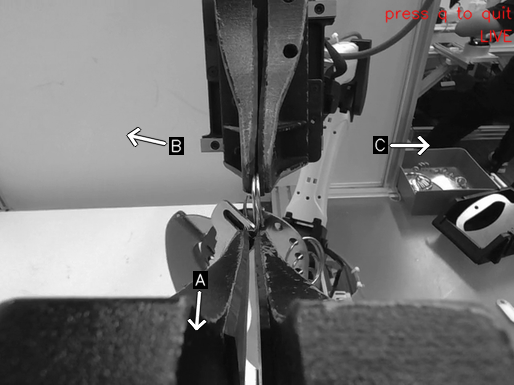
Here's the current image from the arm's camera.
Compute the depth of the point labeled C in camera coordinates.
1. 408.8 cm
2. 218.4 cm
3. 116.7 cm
2. 218.4 cm
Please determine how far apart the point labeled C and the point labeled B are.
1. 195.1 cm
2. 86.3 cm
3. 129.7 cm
1. 195.1 cm
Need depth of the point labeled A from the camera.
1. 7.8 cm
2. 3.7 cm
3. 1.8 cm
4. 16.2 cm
2. 3.7 cm
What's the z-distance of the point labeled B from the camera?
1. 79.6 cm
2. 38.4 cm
1. 79.6 cm
